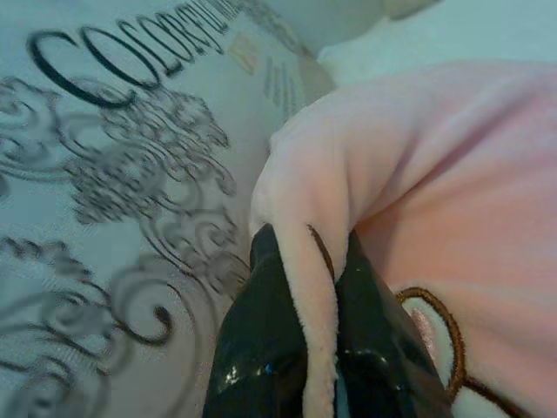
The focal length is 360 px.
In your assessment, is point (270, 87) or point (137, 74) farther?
point (270, 87)

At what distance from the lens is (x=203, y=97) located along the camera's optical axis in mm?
269

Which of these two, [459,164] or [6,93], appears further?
[6,93]

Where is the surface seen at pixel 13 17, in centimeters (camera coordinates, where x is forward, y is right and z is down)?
(18.0, -13.8, -10.0)

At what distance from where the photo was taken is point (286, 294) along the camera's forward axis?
6.1 centimetres

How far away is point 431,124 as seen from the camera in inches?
4.29

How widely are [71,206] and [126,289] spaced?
40 mm

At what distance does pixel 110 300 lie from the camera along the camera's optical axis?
0.402ft

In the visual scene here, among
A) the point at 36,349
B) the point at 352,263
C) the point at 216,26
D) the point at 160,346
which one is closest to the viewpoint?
the point at 352,263

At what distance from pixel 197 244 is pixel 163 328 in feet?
0.161

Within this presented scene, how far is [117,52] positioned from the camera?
225 mm

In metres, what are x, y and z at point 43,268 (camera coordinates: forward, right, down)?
(0.115, -0.078, 0.018)

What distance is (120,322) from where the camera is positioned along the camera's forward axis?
12.1 cm

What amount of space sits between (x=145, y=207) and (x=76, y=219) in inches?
1.26

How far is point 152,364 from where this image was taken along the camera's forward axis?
119 millimetres

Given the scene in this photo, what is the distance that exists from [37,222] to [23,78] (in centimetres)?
8.1

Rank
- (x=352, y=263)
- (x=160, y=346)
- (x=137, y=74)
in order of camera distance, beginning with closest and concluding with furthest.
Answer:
(x=352, y=263) < (x=160, y=346) < (x=137, y=74)

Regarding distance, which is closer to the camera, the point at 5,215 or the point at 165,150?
the point at 5,215

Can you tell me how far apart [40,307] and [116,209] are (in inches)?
2.06

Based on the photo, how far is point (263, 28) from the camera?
0.598 meters

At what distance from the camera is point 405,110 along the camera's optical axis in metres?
0.108

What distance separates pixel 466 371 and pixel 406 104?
0.075 metres

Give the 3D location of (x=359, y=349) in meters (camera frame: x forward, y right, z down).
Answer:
(0.058, 0.013, 0.023)
